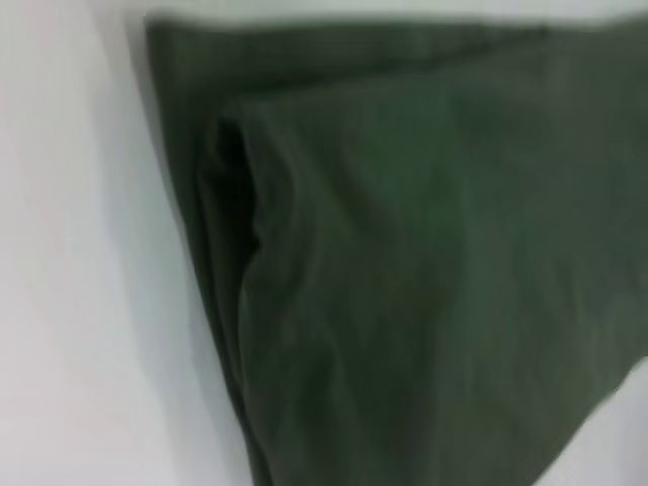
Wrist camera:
[request] Depth estimate for pixel x=83, y=149, please. Roughly is fine. Reply in plain English.
[reply] Roughly 8 inches from the viewpoint.
[request] What's the z-distance of pixel x=100, y=275 from the camera? Roughly is fine. Reply in plain English.
[reply] The depth is 8 inches.
[request] What's the z-distance of pixel x=37, y=244 from the camera? Roughly is fine. Reply in plain English.
[reply] It's 7 inches away.
[request] camera to pixel x=195, y=405 distance pls
Roughly is fine. Reply in plain English.
[reply] About 8 inches.
[request] How distant is pixel x=83, y=149 from pixel x=567, y=466? Roughly is fine. Reply in plain English.
[reply] That's roughly 13 inches.
[request] Looking at this photo, what's the depth of pixel x=567, y=466? Roughly is fine. Reply in plain English.
[reply] 15 inches or so.
[request] How far into the scene is pixel x=143, y=86, counting from the camera? Roughly is fine. Reply in plain English.
[reply] 8 inches.
